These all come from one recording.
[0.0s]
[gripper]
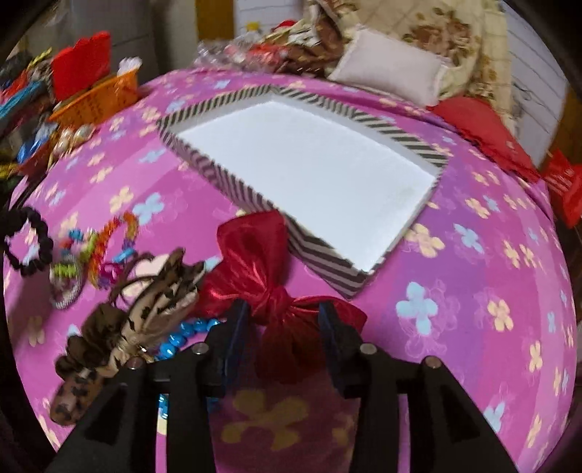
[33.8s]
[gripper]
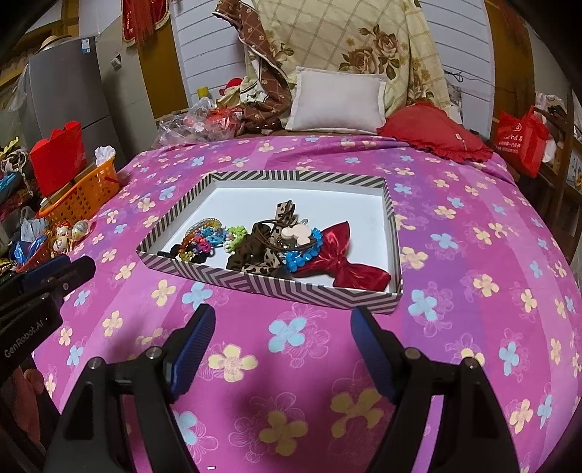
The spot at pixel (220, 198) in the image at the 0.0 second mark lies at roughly 19.6 centimetres from the camera.
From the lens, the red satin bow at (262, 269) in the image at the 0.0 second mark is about 12.4 centimetres away.
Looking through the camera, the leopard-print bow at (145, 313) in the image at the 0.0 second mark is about 10.6 centimetres away.
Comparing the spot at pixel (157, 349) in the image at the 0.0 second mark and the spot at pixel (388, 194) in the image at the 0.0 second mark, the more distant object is the spot at pixel (388, 194) in the image at the 0.0 second mark.
